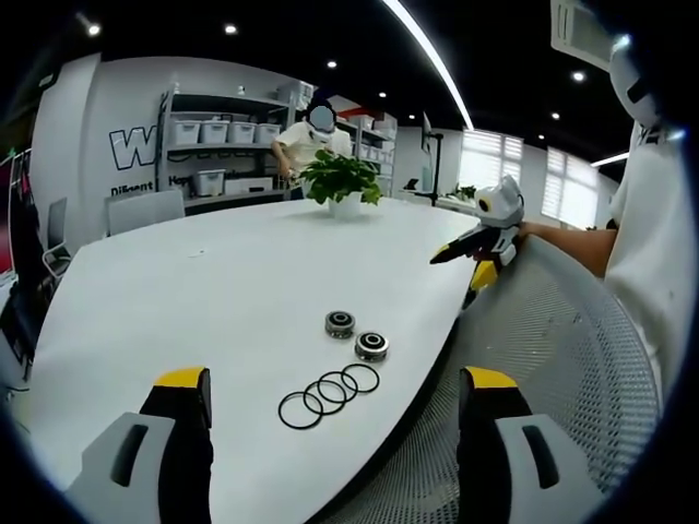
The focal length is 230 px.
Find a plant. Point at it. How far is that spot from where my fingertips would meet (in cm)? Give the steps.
Where the fingertips would meet: pixel (350, 373), depth ≈ 11.6 cm
Plant: pixel (335, 175), depth ≈ 91.4 cm
Ahead = object depth - fingertip depth = 91.4 - 11.6 = 79.8 cm
Right of the fingertips ≈ -3.6 cm
Down from the fingertips ≈ -43.5 cm
Total distance = sqrt(ahead^2 + right^2 + down^2) = sqrt(79.8^2 + (-3.6)^2 + (-43.5)^2) = 91.0 cm
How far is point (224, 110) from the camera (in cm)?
202.0
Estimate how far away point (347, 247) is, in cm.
65.9
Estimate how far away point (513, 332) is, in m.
0.205
